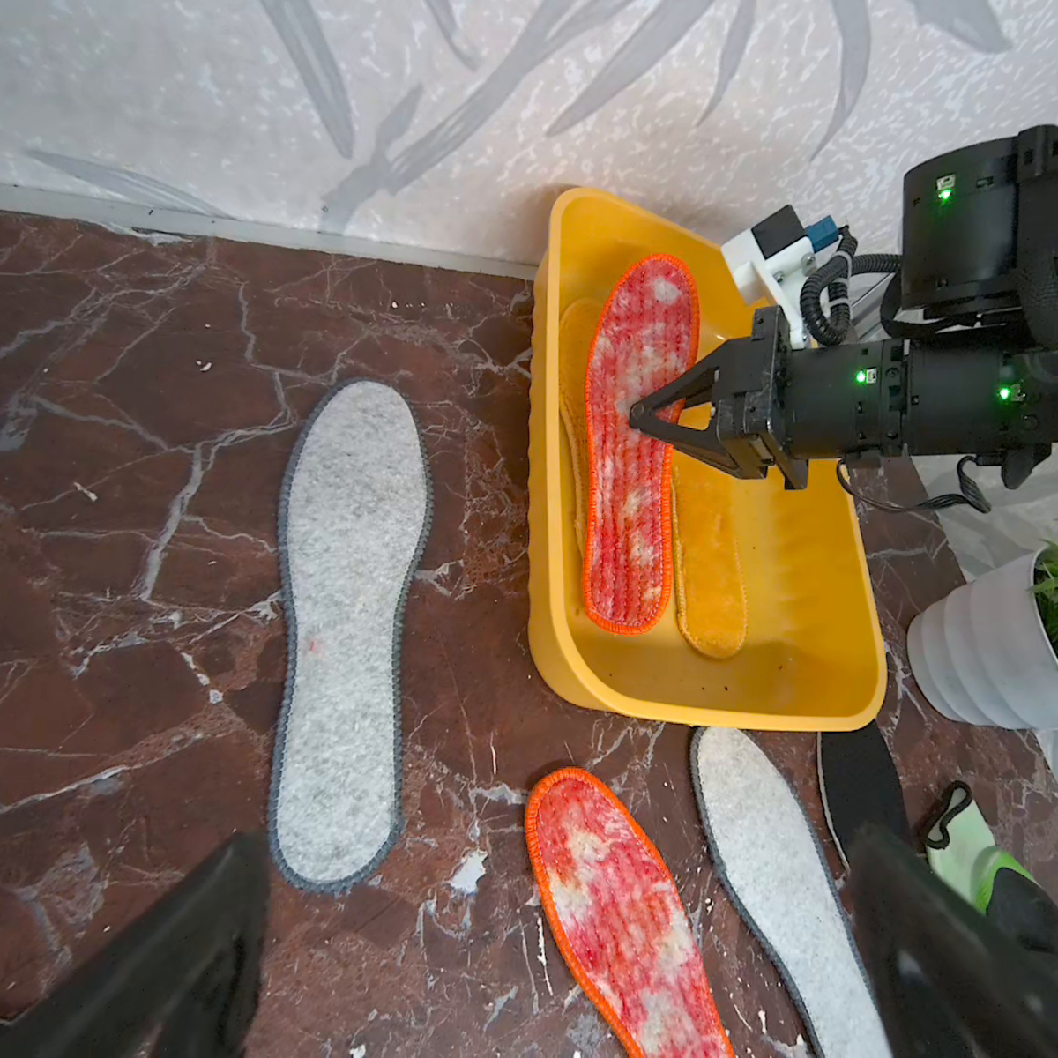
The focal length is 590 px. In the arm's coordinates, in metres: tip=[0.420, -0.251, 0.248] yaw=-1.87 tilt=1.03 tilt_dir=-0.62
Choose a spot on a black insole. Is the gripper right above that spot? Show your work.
Black insole: pixel (858, 769)
Where the gripper would land: (338, 858)
Gap right in the picture ~ 0.357 m
Gap up in the picture ~ 0.055 m
Picture right, in the arm's axes = (cos(yaw), sin(yaw)) = (cos(-1.87), sin(-1.87)) = (-0.295, -0.956)
Picture up, in the arm's axes = (-sin(yaw), cos(yaw)) = (0.956, -0.295)
Move = gap right * picture right + gap up * picture up = 0.357 * (-0.295, -0.956) + 0.055 * (0.956, -0.295) = (-0.053, -0.358) m
Target = tip + move = (0.420, -0.251) + (-0.053, -0.358) = (0.367, -0.609) m
Distance to move = sqrt((-0.053)**2 + (-0.358)**2) = 0.362 m
Lined up (within 0.02 m)? 0.362 >= 0.02, so no
